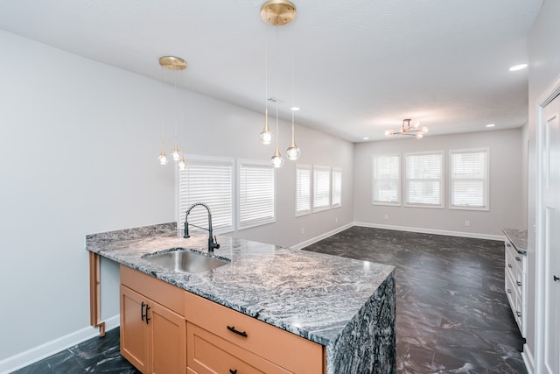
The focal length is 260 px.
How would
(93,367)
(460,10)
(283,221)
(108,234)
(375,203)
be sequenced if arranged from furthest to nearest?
(375,203)
(283,221)
(108,234)
(93,367)
(460,10)

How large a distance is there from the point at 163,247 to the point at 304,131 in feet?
13.3

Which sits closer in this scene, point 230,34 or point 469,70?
point 230,34

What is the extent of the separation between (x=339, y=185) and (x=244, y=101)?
4.38 meters

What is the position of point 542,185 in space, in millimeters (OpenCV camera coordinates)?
(1811, -12, 1797)

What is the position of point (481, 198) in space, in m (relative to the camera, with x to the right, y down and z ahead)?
(5.06, 0.29, 6.53)

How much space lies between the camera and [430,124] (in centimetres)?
557

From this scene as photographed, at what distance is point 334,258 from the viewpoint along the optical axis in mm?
2033

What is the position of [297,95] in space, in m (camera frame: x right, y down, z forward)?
(0.23, -1.25, 3.55)

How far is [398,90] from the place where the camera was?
134 inches

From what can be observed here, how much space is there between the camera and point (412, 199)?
7.45 meters

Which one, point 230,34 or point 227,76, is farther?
point 227,76

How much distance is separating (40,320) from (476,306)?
4457 mm

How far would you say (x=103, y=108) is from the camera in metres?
2.57

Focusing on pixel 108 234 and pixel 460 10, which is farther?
pixel 108 234

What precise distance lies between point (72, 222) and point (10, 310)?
2.52 feet

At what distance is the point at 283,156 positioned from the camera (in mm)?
5336

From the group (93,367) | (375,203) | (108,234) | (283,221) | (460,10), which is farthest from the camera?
(375,203)

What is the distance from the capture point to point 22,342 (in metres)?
2.12

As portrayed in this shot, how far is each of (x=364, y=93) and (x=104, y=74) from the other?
302cm

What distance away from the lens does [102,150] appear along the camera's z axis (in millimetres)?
2557

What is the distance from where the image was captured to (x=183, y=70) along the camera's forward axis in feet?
9.02

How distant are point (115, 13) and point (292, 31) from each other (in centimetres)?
125
